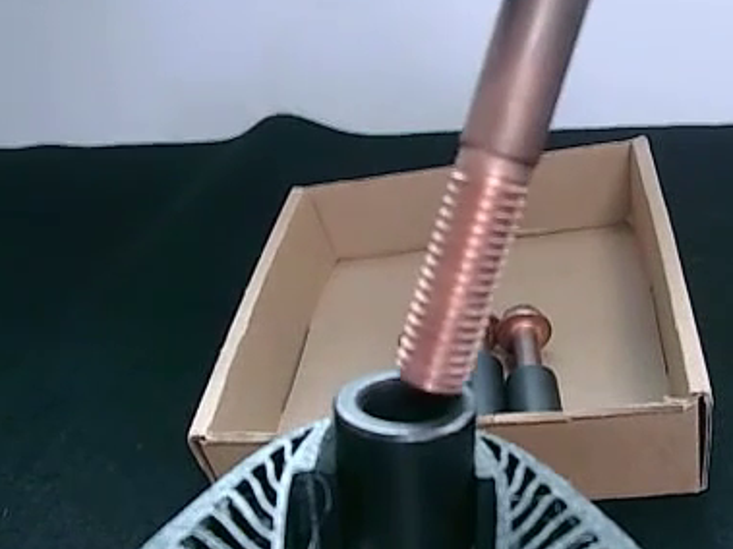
In camera coordinates, point column 227, row 10 has a depth of 49.4 cm.
The distance from the camera to point column 409, row 468 is 11.3 cm.
The range from the camera to point column 76, row 45 is 54.2 cm.
